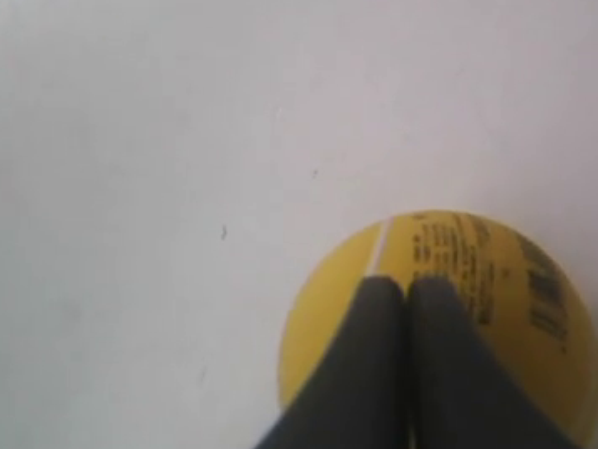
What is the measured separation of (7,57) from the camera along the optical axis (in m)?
0.249

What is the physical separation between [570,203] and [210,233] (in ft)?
0.288

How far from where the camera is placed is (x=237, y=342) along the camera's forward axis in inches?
7.87

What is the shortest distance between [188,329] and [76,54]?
0.287 ft

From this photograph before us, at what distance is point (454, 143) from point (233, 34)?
6.9 cm

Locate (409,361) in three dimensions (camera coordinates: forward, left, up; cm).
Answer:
(9.6, -1.3, -1.6)

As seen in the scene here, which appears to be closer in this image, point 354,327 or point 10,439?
point 354,327

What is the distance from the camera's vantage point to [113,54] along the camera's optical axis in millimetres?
232

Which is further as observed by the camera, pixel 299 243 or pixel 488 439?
pixel 299 243

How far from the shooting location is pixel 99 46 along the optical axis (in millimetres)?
235

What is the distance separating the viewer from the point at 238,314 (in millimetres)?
201

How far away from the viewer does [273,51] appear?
0.686 feet

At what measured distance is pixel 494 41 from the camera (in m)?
0.183

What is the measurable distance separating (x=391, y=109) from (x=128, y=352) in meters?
0.088

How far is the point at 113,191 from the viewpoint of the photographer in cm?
22.4

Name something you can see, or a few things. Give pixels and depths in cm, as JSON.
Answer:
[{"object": "ball", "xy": [533, 305], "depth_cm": 12.5}]

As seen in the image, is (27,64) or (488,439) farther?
(27,64)

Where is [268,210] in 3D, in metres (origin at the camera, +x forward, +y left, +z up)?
(0.202, 0.007, 0.004)
